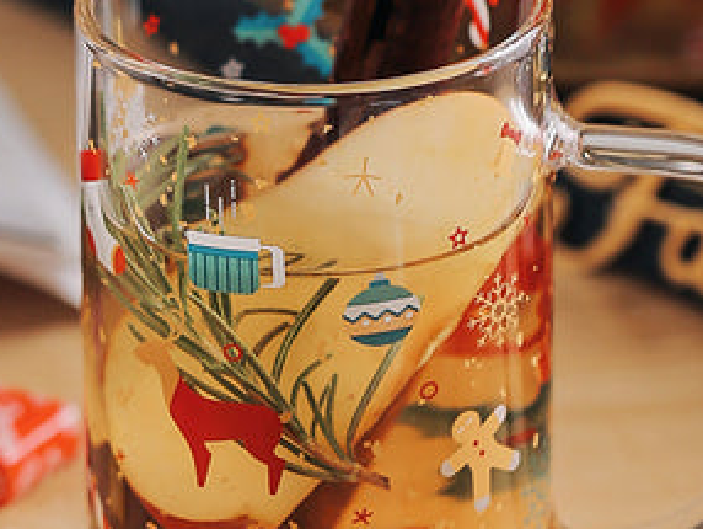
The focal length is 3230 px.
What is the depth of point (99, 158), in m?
0.52
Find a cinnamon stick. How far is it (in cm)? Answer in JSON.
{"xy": [394, 23], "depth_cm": 52.5}
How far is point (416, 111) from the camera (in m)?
0.49
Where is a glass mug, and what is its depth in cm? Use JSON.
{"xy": [342, 333], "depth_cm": 50.0}
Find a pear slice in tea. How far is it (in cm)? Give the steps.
Position in the image: (328, 313)
Opposite edges: (151, 505), (505, 111)
Size in pixels = sqrt((505 - 151)**2 + (505 - 111)**2) = 530 px
Physical size ~ 8.2 cm
Distance = focal length * physical size / size in pixels = 3230 * 8.2 / 530 = 50.0 cm
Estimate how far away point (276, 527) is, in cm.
51.0
